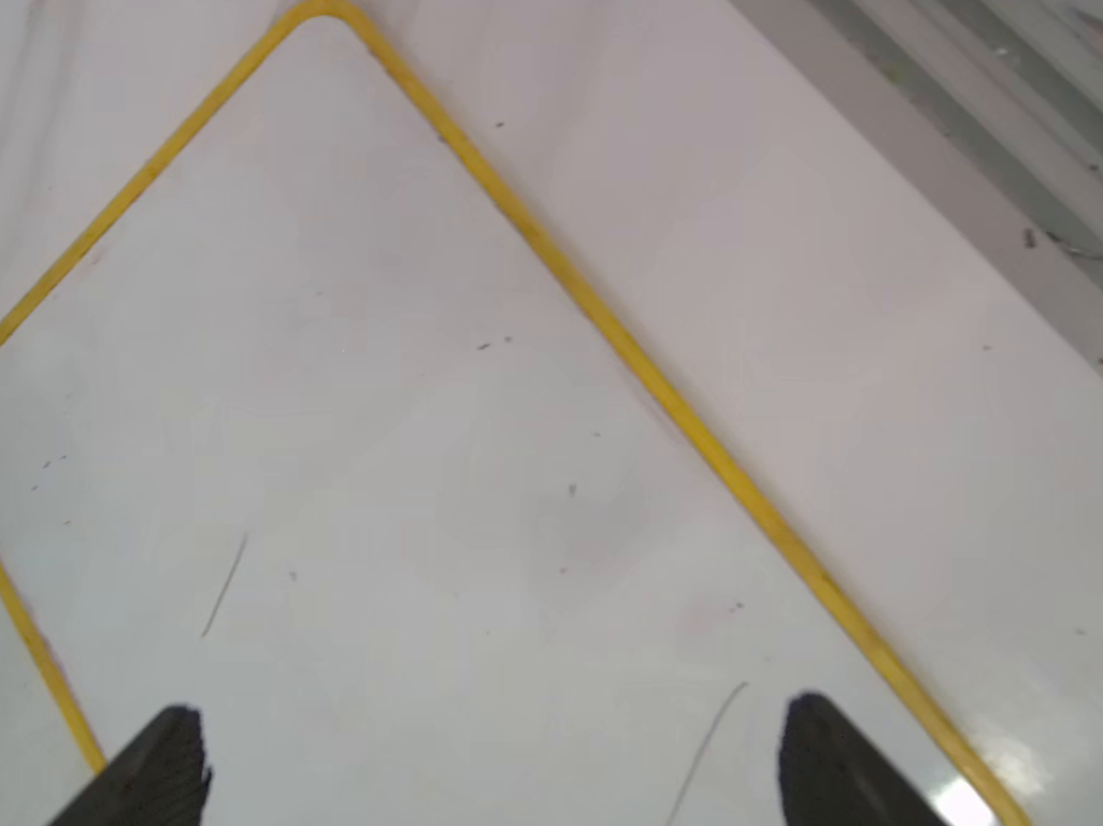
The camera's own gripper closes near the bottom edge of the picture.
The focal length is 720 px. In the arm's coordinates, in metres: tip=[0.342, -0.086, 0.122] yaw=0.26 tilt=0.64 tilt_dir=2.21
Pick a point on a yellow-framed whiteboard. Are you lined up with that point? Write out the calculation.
Yellow-framed whiteboard: pixel (423, 459)
Spot straight below the gripper: (590, 602)
Error right in the picture ~ -0.050 m
Error up in the picture ~ 0.036 m
Picture right, in the arm's axes = (cos(yaw), sin(yaw)) = (cos(0.26), sin(0.26)) = (0.966, 0.257)
Picture up, in the arm's axes = (-sin(yaw), cos(yaw)) = (-0.257, 0.966)
Move = error right * picture right + error up * picture up = -0.050 * (0.966, 0.257) + 0.036 * (-0.257, 0.966) = (-0.058, 0.022) m
New position = tip + move = (0.342, -0.086) + (-0.058, 0.022) = (0.284, -0.064) m
Length of the move = sqrt((-0.058)**2 + 0.022**2) = 0.062 m
Lined up (within 0.02 m)? 0.062 >= 0.02, so no
